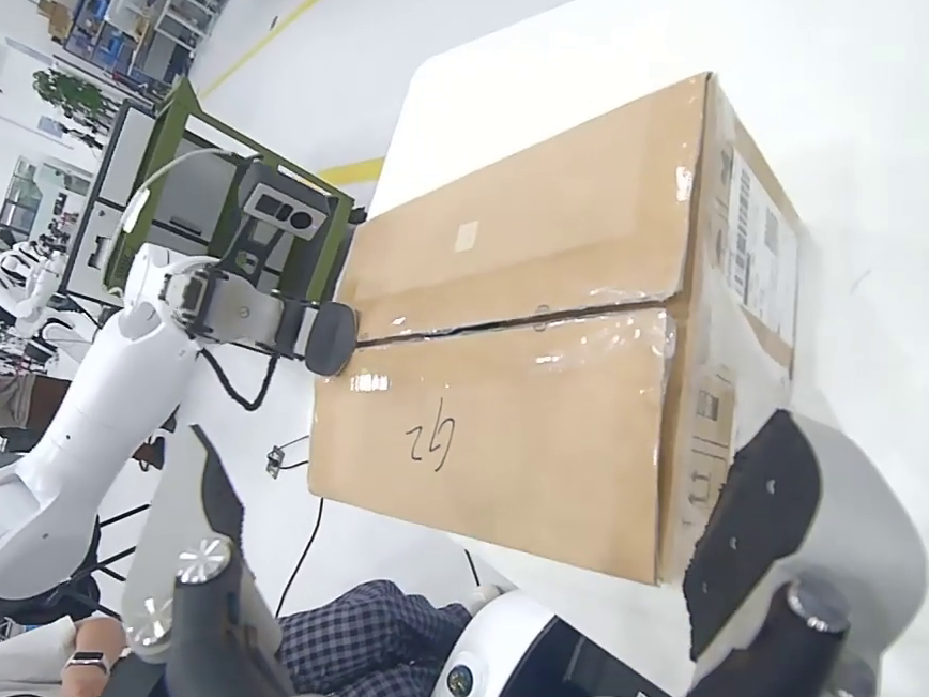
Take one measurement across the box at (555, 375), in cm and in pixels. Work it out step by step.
Real size ≈ 24.4 cm
Edge pixels: (514, 548), (619, 108)
Size in the image = √((619 - 514)² + (548 - 108)²) = 452 px
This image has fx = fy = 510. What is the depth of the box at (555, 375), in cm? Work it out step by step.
Distance = focal length × real size / size in the image = 510 × 24.4 / 452 = 27.5 cm
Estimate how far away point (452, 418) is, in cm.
31.7
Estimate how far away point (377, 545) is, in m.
1.58
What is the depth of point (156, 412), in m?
0.51
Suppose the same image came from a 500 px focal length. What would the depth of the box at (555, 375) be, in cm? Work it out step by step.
Distance = focal length × real size / size in the image = 500 × 24.4 / 452 = 27.0 cm
